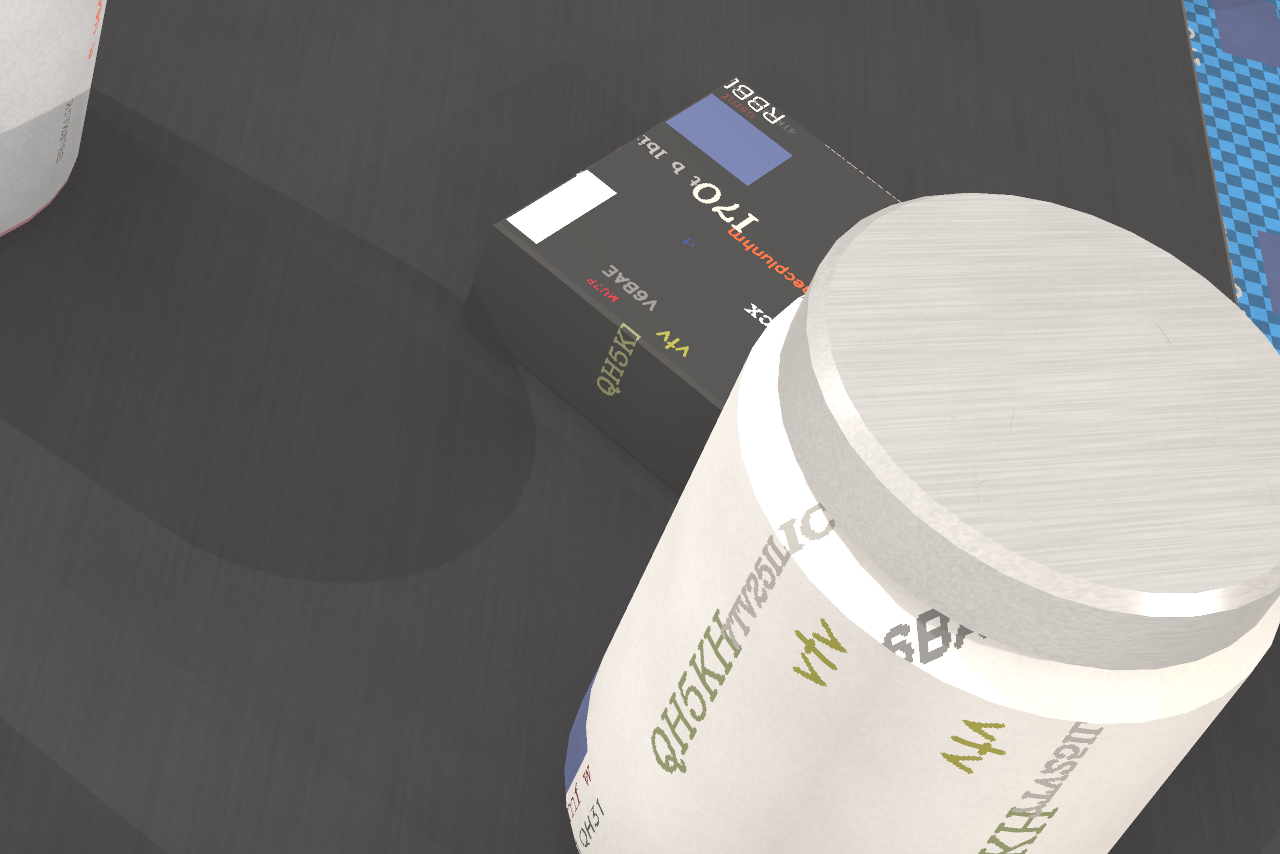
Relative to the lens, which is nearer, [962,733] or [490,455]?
[962,733]

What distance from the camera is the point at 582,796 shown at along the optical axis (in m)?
0.38

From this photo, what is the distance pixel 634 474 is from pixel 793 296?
4.4cm

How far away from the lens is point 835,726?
1.052 feet

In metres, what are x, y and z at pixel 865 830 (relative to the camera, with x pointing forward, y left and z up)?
(0.330, -0.030, -0.054)

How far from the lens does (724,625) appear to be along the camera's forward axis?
0.33 metres

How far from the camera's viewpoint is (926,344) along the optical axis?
31.8 centimetres

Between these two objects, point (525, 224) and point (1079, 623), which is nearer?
point (1079, 623)

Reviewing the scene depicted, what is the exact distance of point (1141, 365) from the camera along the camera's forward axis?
0.33 m

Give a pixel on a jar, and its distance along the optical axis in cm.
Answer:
(949, 555), 29.9 cm

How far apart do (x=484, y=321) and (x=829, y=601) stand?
0.508ft

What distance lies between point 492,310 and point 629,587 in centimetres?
6.0

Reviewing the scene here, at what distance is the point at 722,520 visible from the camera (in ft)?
1.08

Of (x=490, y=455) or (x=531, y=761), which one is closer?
(x=531, y=761)

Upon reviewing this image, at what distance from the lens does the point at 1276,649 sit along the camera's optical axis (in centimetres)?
46.0

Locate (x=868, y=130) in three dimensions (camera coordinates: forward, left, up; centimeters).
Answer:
(52.9, -4.9, 6.3)

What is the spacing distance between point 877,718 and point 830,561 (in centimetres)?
2.2

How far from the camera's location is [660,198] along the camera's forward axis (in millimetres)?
455
